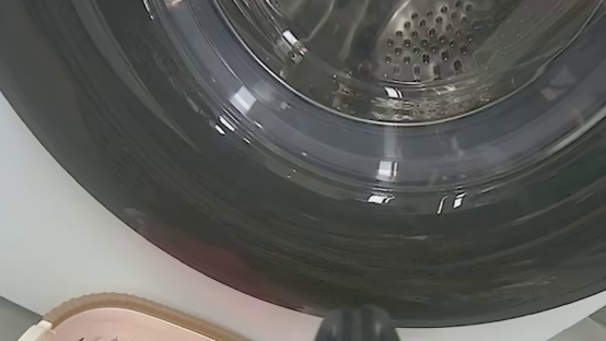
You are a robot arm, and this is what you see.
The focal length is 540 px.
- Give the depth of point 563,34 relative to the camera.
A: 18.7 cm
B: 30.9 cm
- B: 30.9 cm
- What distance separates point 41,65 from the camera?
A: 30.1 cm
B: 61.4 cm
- A: 30.1 cm
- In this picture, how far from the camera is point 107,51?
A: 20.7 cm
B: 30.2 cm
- B: 30.2 cm
